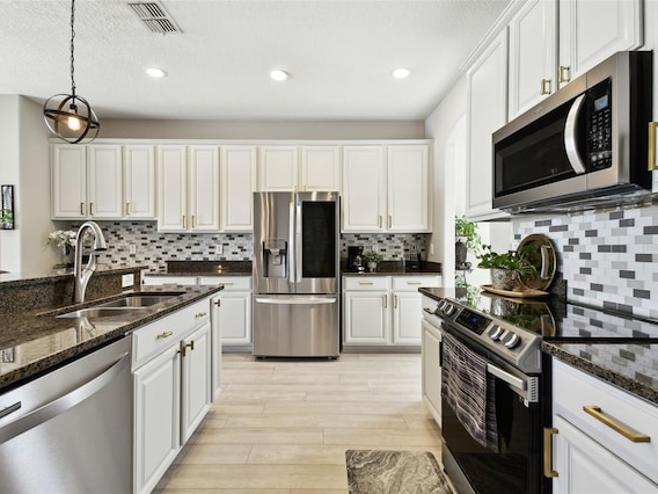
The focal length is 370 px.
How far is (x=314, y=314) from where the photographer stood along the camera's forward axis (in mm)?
3860

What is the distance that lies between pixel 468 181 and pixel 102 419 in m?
2.38

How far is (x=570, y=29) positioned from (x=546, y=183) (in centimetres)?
62

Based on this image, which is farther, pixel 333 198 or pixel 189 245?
pixel 189 245

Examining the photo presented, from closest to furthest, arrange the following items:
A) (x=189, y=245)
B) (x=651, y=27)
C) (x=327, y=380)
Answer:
(x=651, y=27)
(x=327, y=380)
(x=189, y=245)

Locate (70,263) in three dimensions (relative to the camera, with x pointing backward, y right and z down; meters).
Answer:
(-4.47, -3.19, 0.21)

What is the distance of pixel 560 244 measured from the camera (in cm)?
209

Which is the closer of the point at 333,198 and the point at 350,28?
the point at 350,28

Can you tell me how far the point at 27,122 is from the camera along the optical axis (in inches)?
154

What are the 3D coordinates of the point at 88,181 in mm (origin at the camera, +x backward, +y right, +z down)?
(-4232, -2803, -763)

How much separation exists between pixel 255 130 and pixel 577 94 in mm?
3869

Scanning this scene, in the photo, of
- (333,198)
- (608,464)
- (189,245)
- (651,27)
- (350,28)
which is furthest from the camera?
(189,245)

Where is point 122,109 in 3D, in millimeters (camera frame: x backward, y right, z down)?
(-4256, -2418, -1604)

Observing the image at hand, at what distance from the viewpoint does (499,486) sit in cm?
133

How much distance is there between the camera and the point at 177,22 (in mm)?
2588

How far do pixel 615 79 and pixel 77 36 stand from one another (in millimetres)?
3377

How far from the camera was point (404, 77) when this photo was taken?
347cm

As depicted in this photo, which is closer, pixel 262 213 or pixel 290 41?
pixel 290 41

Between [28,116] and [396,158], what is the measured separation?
4.09 meters

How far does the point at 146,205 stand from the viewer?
14.0ft

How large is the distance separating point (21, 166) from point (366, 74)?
3.70m

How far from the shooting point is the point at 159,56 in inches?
120

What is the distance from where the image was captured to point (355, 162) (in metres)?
4.32
